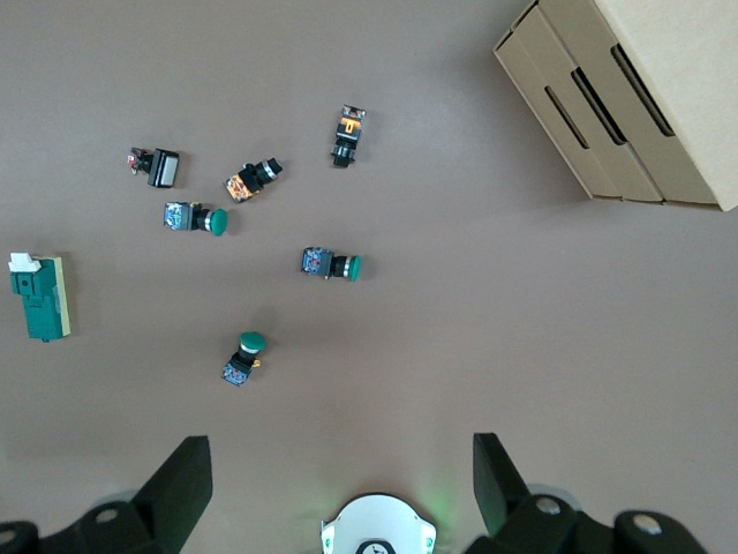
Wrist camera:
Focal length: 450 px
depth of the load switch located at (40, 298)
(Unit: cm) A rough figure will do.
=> 63 cm or so.
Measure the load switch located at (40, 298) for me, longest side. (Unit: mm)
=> Best guess, 130 mm.
